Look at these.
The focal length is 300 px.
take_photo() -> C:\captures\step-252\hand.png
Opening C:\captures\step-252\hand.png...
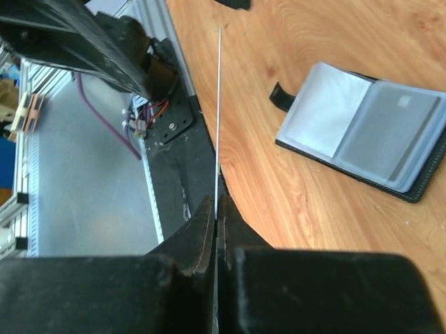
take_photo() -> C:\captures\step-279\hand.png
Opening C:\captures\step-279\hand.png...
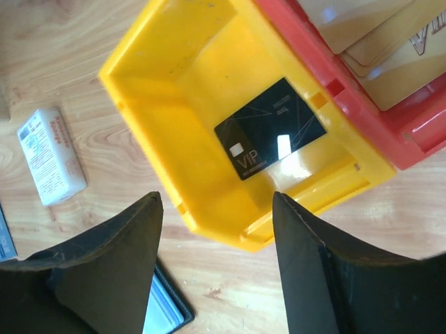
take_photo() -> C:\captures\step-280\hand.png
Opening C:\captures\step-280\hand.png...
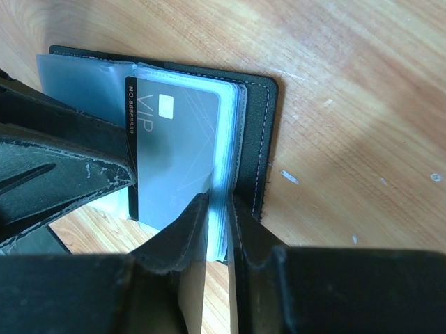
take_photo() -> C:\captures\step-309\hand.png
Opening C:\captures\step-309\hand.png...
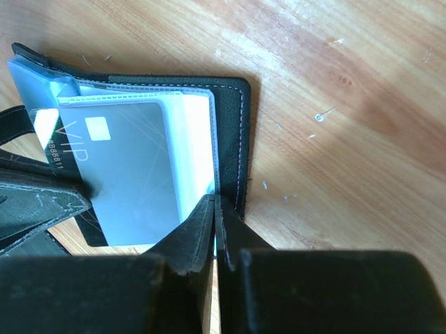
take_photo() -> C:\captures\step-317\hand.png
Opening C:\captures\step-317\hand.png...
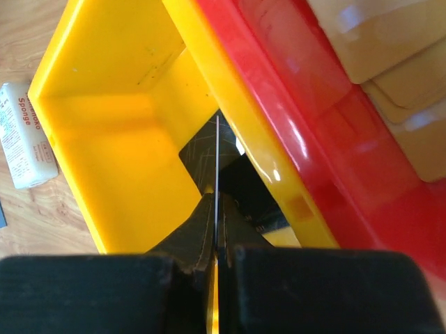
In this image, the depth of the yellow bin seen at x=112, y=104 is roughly nineteen centimetres.
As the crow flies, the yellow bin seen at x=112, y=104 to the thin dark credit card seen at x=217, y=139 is seven centimetres.
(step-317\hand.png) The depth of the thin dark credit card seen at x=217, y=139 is nineteen centimetres.
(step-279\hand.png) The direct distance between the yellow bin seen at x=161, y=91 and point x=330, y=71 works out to fifteen centimetres.
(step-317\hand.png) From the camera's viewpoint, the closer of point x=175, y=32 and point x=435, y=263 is point x=435, y=263.
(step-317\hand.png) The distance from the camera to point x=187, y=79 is nineteen centimetres.
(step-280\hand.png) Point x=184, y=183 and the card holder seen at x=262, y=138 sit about five centimetres from each other.
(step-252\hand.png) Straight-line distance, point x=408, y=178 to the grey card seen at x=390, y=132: five centimetres.
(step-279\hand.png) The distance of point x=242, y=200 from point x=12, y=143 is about forty-one centimetres.
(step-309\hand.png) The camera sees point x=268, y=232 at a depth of fifteen centimetres.
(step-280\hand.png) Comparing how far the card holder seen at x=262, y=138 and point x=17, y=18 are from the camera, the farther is point x=17, y=18.
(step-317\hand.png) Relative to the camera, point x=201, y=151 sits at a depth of twenty centimetres.
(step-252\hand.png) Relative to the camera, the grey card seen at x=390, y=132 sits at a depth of twenty-eight centimetres.
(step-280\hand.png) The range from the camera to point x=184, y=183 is fifteen centimetres.
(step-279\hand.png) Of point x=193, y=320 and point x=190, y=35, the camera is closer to point x=190, y=35.
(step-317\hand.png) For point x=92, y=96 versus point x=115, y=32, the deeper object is point x=92, y=96.
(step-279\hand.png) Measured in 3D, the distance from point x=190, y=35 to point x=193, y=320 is twenty-eight centimetres.
